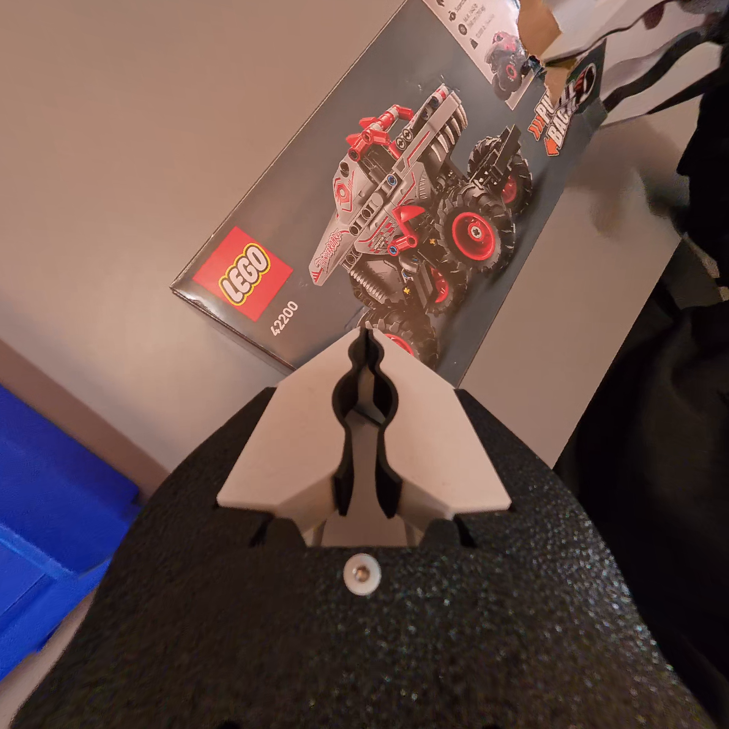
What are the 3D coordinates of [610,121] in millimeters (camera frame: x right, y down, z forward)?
(193, -190, 240)

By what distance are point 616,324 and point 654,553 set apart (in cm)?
23.5

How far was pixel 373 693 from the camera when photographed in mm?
39

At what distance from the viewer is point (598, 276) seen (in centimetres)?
34.3

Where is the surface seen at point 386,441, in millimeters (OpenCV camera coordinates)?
(6, 20, 79)

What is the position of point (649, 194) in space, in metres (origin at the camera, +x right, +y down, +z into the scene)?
(0.352, -0.210, 0.377)

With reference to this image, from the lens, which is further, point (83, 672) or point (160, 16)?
point (160, 16)

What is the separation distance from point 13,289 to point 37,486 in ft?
0.408

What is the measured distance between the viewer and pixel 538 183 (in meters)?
0.223

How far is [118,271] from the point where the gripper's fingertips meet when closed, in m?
0.165

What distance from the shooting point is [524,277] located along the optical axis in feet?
1.003

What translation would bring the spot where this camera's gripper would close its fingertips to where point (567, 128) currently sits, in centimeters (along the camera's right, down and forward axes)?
(18.2, -19.7, 12.2)

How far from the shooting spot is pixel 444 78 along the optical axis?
22.4cm

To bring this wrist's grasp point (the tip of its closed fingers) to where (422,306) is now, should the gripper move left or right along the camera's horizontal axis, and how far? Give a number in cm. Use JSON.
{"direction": "right", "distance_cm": 3.6}

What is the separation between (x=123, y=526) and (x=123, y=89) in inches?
10.17

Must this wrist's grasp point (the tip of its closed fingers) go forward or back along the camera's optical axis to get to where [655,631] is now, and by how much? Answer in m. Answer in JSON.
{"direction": "forward", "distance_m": 0.133}

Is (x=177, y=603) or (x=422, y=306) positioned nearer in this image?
(x=177, y=603)

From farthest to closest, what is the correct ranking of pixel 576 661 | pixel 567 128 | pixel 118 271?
pixel 567 128 > pixel 118 271 > pixel 576 661

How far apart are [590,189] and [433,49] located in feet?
0.772

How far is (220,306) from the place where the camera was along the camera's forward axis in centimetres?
17.6

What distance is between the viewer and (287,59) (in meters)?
0.229

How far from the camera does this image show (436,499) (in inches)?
2.57

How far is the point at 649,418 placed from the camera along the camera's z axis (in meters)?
0.326

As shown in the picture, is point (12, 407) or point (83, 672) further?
point (12, 407)

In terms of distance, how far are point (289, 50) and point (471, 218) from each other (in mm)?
194

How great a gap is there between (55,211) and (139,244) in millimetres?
44

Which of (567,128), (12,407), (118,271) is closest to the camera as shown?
(12,407)
